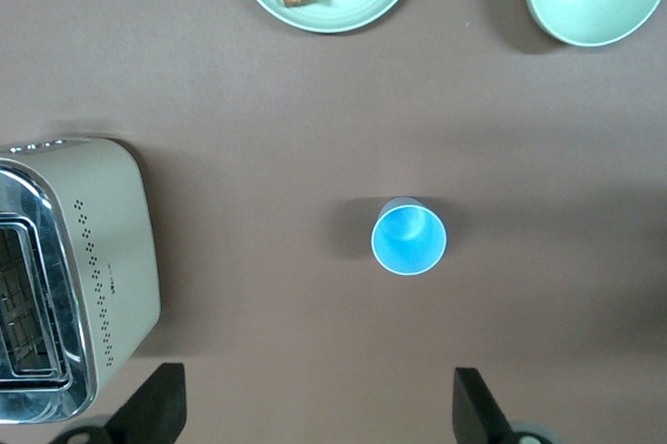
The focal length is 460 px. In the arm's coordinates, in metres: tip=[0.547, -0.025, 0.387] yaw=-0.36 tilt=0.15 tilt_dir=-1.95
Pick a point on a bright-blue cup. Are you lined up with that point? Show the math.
Bright-blue cup: pixel (409, 235)
Going straight down, the gripper lands at: (340, 195)
Offset right in the image ~ 0.082 m
Offset up in the image ~ -0.050 m
Image right, in the arm's axes = (cos(yaw), sin(yaw)) = (cos(-0.36), sin(-0.36)) = (0.936, -0.352)
Image up, in the arm's axes = (-sin(yaw), cos(yaw)) = (0.352, 0.936)
Move = offset right * image right + offset up * image up = 0.082 * (0.936, -0.352) + (-0.050) * (0.352, 0.936) = (0.059, -0.076) m
New position = tip + move = (0.547, -0.025) + (0.059, -0.076) = (0.606, -0.101) m
Length of the move = sqrt(0.059**2 + (-0.076)**2) = 0.096 m
Lined up (within 0.02 m)? 0.096 >= 0.02, so no
